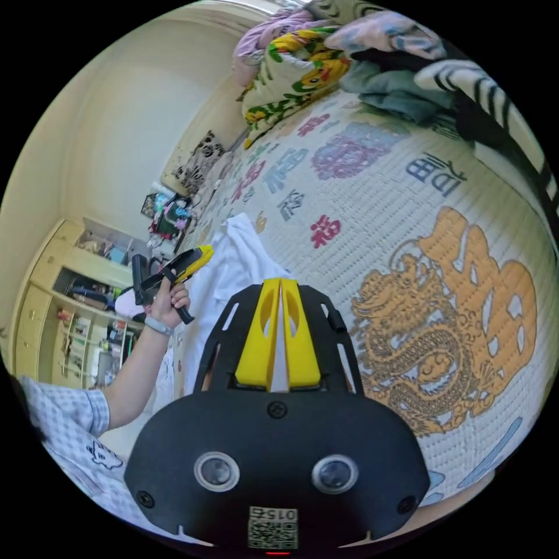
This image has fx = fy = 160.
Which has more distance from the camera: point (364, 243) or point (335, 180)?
point (335, 180)

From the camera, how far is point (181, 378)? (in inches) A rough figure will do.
19 inches

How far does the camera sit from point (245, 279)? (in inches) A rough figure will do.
12 inches

